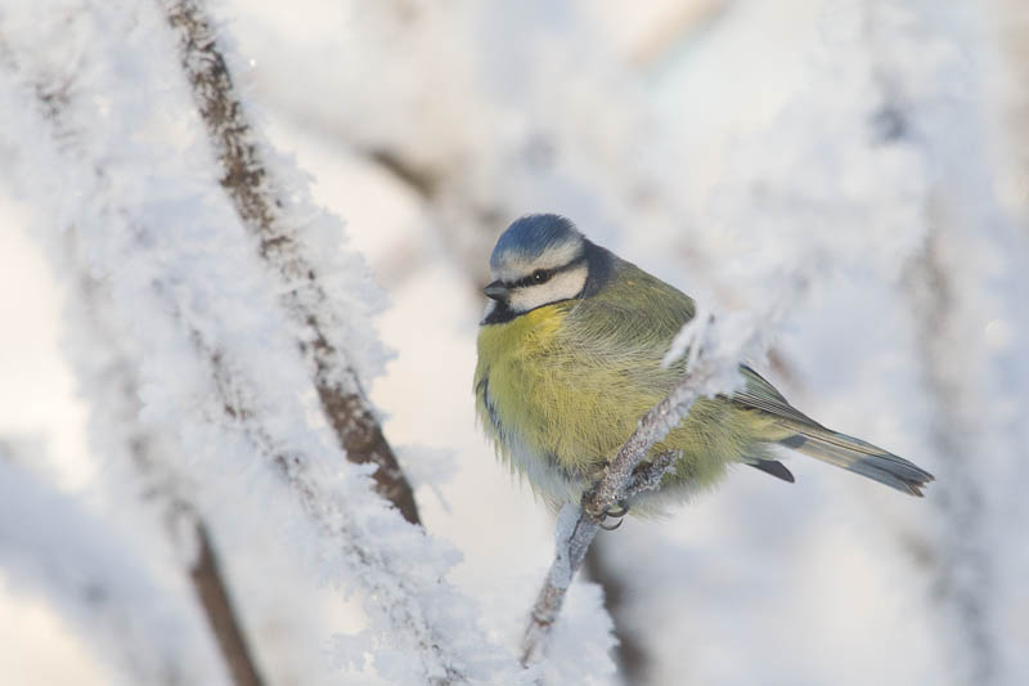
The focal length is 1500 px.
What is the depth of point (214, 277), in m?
0.248
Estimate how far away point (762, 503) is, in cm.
44.7
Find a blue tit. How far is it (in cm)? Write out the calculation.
Pixel: (616, 373)
Endpoints: (489, 312), (921, 493)
Apparent size = √((921 - 489)² + (493 - 312)²) = 468 px
True size ≈ 11.9 cm
Distance = focal length · true size / apparent size = 1500 · 11.9 / 468 = 38.1 cm
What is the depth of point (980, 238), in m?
0.370
